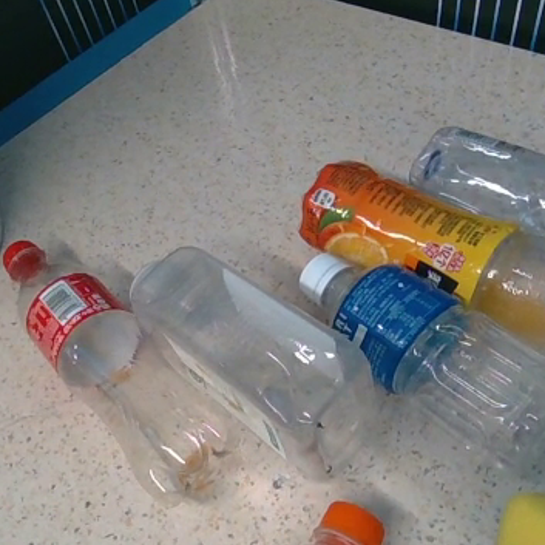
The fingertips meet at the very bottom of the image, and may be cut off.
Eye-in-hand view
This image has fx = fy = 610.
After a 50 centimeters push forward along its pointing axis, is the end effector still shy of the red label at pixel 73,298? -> No.
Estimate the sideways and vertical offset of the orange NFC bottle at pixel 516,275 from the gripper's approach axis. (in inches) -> Shift 6.9 inches to the right and 2.3 inches down.
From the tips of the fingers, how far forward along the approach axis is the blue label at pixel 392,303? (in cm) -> 22.1 centimeters ahead.
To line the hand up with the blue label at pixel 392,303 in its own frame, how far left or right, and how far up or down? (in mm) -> To center the blue label at pixel 392,303 on the tool axis, the gripper moves 107 millimeters to the right and 71 millimeters down.
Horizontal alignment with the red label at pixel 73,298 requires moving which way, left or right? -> Confirmed: left.
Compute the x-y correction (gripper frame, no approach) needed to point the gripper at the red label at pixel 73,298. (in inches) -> The in-plane displacement from the gripper axis to the red label at pixel 73,298 amounts to 3.0 inches to the left and 3.8 inches down.
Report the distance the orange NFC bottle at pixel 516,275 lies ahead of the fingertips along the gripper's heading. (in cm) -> 23.1 centimeters more.
